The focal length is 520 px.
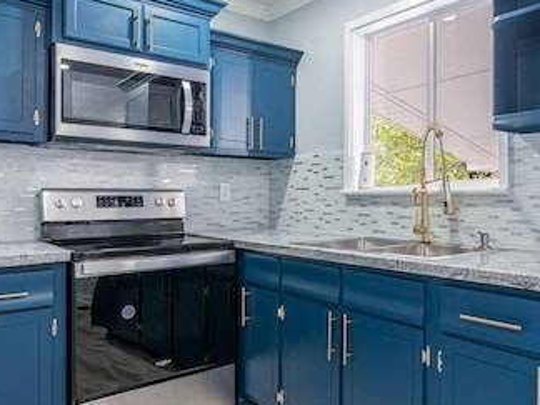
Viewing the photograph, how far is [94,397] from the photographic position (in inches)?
94.1

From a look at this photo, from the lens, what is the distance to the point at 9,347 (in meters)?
2.27

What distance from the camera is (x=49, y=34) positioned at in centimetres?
261

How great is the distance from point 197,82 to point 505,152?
1669 mm

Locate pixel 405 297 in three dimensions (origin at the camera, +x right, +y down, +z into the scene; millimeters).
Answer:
(504, 349, 1893)

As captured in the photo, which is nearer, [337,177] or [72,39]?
[72,39]

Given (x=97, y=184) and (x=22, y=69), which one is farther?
(x=97, y=184)

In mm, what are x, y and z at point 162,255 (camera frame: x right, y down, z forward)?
(-493, 249, 2540)

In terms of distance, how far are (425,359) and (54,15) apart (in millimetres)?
2247

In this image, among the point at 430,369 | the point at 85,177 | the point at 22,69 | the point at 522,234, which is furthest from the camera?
the point at 85,177

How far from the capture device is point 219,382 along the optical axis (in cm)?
276

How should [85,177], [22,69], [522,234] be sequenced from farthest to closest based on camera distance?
1. [85,177]
2. [22,69]
3. [522,234]

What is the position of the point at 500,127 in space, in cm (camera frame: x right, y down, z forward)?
(93, -30, 201)

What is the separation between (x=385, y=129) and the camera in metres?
3.06

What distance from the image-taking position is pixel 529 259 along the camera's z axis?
1853 mm

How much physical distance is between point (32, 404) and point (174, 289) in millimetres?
726

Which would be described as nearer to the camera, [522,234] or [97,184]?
[522,234]

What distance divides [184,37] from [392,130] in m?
1.28

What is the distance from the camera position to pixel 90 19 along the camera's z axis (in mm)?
2627

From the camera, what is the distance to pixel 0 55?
2.53m

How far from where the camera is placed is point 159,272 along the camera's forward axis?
8.31ft

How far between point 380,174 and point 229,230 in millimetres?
1121

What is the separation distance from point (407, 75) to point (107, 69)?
1.60 m
